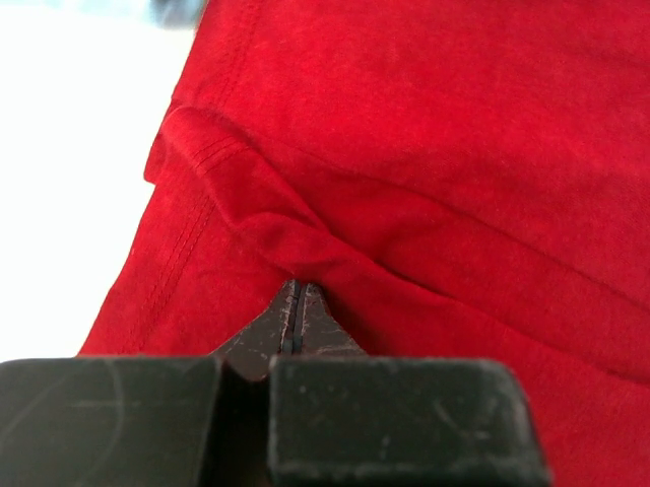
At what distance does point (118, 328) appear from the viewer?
0.158 metres

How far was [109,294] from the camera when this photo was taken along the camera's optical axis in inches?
6.35

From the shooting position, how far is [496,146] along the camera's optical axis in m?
0.123

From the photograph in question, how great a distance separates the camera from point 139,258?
0.157 m

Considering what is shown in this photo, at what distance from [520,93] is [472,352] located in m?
0.083

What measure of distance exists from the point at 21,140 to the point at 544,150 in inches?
9.03

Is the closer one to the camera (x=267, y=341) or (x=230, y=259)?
(x=267, y=341)

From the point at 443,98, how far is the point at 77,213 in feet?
0.543

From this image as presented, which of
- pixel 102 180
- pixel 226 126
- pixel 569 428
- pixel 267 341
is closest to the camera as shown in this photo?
pixel 267 341

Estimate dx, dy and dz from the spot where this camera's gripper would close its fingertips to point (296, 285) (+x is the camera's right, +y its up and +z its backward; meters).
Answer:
(-0.002, 0.003, 0.011)

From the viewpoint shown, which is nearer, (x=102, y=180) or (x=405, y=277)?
(x=405, y=277)

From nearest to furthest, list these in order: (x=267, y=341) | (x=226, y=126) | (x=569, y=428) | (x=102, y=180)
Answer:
(x=267, y=341) → (x=569, y=428) → (x=226, y=126) → (x=102, y=180)

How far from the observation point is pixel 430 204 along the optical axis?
0.129 m

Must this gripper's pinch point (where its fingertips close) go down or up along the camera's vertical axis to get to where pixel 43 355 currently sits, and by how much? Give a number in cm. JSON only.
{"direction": "down", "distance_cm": 3.6}

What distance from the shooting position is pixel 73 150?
0.185 metres

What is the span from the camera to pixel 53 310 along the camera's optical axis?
0.189 meters

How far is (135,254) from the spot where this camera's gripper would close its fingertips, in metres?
0.069

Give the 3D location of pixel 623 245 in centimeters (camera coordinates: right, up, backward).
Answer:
(9.0, 0.1, -11.6)

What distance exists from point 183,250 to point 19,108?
12.8 centimetres

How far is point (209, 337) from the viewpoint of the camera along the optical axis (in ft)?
0.477

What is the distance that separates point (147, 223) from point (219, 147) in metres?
0.044

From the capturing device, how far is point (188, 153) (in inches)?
5.83

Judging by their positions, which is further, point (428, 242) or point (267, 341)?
point (428, 242)

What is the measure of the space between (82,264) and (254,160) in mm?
103

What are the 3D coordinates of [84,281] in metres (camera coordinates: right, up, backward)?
(-0.107, -0.016, -0.183)

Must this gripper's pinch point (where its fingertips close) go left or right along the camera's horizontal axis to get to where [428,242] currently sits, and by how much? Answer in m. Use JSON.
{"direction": "right", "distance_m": 0.041}

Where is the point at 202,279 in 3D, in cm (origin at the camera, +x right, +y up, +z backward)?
(-4.2, -1.2, -14.7)
